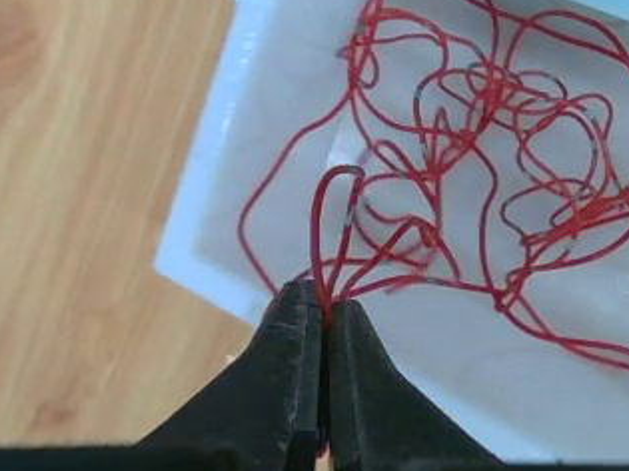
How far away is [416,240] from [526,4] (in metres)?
0.084

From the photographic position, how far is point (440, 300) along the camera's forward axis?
11.38 inches

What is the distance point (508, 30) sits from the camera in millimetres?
269

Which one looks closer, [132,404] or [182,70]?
[182,70]

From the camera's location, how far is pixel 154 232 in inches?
13.55

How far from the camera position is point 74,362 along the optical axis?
37.2cm

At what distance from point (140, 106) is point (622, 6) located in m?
0.203

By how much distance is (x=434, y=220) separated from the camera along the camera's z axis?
0.944 feet

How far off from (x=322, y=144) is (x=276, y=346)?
166 mm

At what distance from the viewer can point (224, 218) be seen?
0.805ft

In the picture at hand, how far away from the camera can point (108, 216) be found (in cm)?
35.2

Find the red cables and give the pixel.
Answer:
(510, 126)

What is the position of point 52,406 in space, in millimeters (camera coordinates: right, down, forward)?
(-114, 74, 381)

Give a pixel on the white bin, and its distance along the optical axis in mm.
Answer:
[238, 76], 229 mm

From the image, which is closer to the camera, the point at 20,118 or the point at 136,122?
the point at 136,122

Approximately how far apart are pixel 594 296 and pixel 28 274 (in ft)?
0.773

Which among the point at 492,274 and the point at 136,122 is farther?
the point at 136,122

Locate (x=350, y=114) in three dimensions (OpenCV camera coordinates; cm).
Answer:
(1.2, -4.1, 29.2)

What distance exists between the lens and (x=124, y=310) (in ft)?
1.171
